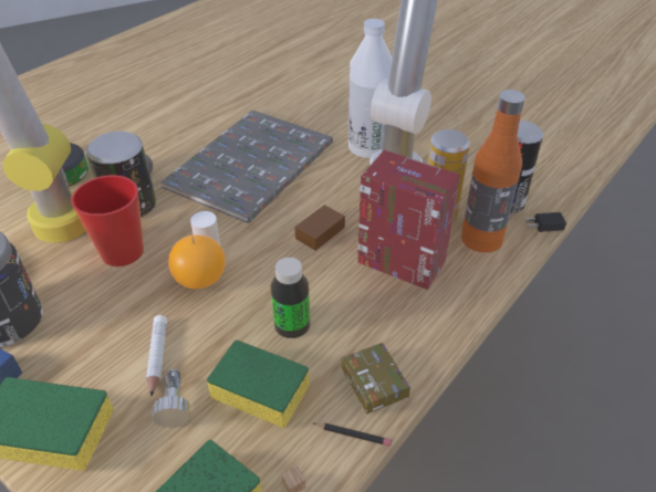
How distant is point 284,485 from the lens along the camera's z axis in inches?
25.73

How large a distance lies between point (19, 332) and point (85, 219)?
152mm

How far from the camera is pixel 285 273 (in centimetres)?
73.0

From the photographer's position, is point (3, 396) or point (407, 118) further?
point (407, 118)

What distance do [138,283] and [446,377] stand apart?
16.27 inches

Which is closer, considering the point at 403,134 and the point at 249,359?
the point at 249,359

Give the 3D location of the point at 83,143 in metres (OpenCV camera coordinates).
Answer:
(-0.404, -0.171, 1.092)

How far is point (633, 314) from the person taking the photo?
1824 millimetres

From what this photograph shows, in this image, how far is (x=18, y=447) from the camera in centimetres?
65.7

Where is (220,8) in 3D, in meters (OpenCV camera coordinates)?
(-0.242, -0.539, 1.476)

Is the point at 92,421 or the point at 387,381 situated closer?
the point at 92,421

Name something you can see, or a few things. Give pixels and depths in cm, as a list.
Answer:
- bolt (172, 405): 68.4 cm
- book (248, 165): 102.8 cm
- pen (355, 433): 69.0 cm

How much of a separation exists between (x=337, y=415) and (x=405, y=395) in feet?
0.257

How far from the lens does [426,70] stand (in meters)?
1.272

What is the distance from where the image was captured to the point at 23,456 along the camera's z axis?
669mm

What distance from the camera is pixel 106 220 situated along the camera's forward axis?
813 mm

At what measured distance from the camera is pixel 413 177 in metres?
0.778

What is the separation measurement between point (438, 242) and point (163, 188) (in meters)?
0.446
